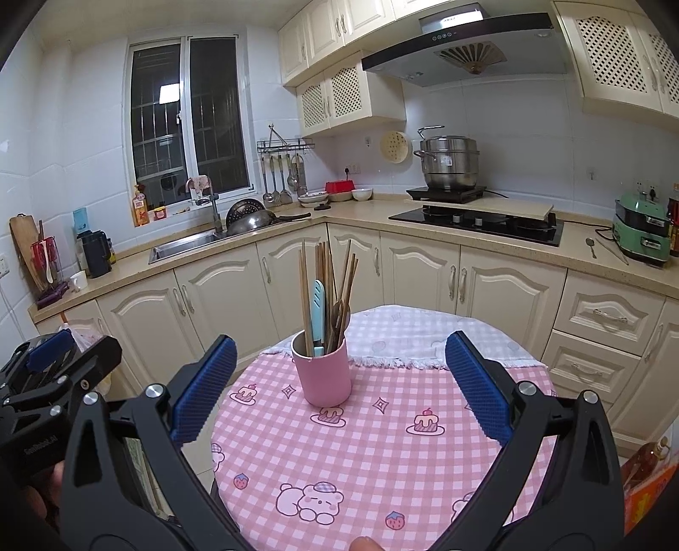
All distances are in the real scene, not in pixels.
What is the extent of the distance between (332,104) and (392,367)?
5.259 ft

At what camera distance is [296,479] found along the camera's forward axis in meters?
0.247

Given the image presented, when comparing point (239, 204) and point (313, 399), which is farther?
point (239, 204)

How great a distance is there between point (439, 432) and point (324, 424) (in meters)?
0.170

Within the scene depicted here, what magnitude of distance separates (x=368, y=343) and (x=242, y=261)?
897 millimetres

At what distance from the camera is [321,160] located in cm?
201.3

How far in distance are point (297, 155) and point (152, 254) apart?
125.9 cm

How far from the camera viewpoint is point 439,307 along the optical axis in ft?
3.388

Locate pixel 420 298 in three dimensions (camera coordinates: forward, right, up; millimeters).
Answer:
(1102, 343, -161)

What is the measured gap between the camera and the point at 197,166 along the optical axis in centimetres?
150.5

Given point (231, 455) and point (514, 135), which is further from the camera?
point (514, 135)

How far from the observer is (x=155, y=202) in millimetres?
1389

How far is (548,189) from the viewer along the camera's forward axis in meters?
0.951

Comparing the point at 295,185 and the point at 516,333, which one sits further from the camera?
the point at 295,185

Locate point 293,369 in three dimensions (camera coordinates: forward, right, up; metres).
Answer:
(0.462, -0.092, -0.205)

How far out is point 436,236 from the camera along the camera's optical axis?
3.081 ft

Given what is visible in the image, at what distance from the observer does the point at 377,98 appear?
128.1 cm

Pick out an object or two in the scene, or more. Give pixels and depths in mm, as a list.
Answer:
- pink cup [325, 373]: 345 mm
- blue utensil [317, 314]: 395 mm
